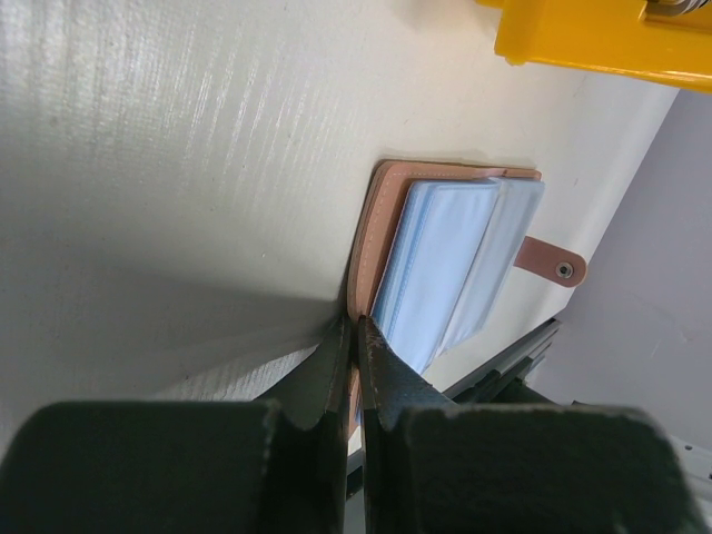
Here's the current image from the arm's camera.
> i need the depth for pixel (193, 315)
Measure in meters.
The camera sees pixel (193, 315) at a depth of 0.093 m.
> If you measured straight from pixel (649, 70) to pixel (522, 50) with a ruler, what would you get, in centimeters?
The Euclidean distance from pixel (649, 70) to pixel (522, 50) measures 2.8 cm.
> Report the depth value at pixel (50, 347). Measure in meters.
The camera is separated from pixel (50, 347) by 0.069 m.
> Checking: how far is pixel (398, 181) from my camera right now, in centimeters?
The camera sees pixel (398, 181) at a depth of 13.0 cm.
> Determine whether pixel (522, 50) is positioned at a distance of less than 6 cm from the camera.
no
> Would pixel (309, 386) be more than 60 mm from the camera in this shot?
yes
